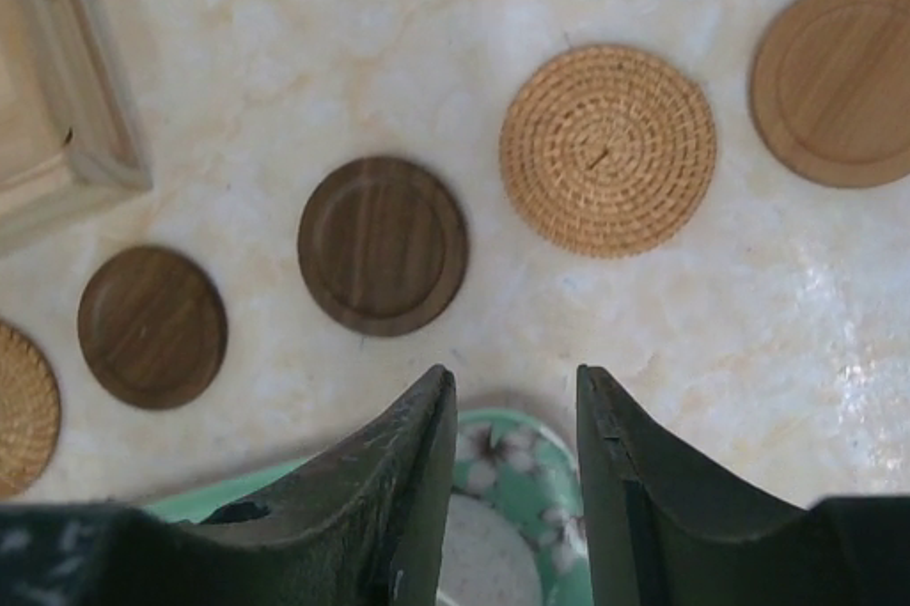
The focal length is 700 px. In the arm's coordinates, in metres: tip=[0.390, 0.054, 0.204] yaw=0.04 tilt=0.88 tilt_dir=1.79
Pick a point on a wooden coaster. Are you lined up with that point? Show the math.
Wooden coaster: at (862, 77)
Spot straight below the gripper: (603, 326)
Error right in the picture ~ 0.114 m
Error up in the picture ~ 0.111 m
Picture right, in the arm's axes = (cos(yaw), sin(yaw)) = (cos(0.04), sin(0.04)) = (0.999, 0.040)
Picture up, in the arm's axes = (-sin(yaw), cos(yaw)) = (-0.040, 0.999)
Move = error right * picture right + error up * picture up = 0.114 * (0.999, 0.040) + 0.111 * (-0.040, 0.999) = (0.109, 0.115) m
Target = tip + move = (0.390, 0.054) + (0.109, 0.115) = (0.499, 0.169) m
Length of the move = sqrt(0.109**2 + 0.115**2) = 0.158 m
Lined up (within 0.02 m)? 0.158 >= 0.02, so no
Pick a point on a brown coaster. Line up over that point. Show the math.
Brown coaster: at (382, 238)
Spot straight below the gripper: (603, 326)
Error right in the picture ~ -0.109 m
Error up in the picture ~ 0.042 m
Picture right, in the arm's axes = (cos(yaw), sin(yaw)) = (cos(0.04), sin(0.04)) = (0.999, 0.040)
Picture up, in the arm's axes = (-sin(yaw), cos(yaw)) = (-0.040, 0.999)
Move = error right * picture right + error up * picture up = -0.109 * (0.999, 0.040) + 0.042 * (-0.040, 0.999) = (-0.111, 0.038) m
Target = tip + move = (0.390, 0.054) + (-0.111, 0.038) = (0.279, 0.092) m
Length of the move = sqrt((-0.111)**2 + 0.038**2) = 0.117 m
Lined up to begin with (within 0.02 m)? 0.117 >= 0.02, so no
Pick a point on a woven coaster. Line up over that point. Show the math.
Woven coaster: at (607, 147)
Spot straight below the gripper: (603, 326)
Error right in the picture ~ 0.002 m
Error up in the picture ~ 0.083 m
Picture right, in the arm's axes = (cos(yaw), sin(yaw)) = (cos(0.04), sin(0.04)) = (0.999, 0.040)
Picture up, in the arm's axes = (-sin(yaw), cos(yaw)) = (-0.040, 0.999)
Move = error right * picture right + error up * picture up = 0.002 * (0.999, 0.040) + 0.083 * (-0.040, 0.999) = (-0.001, 0.083) m
Target = tip + move = (0.390, 0.054) + (-0.001, 0.083) = (0.389, 0.137) m
Length of the move = sqrt((-0.001)**2 + 0.083**2) = 0.083 m
Lined up to begin with (within 0.02 m)? 0.083 >= 0.02, so no
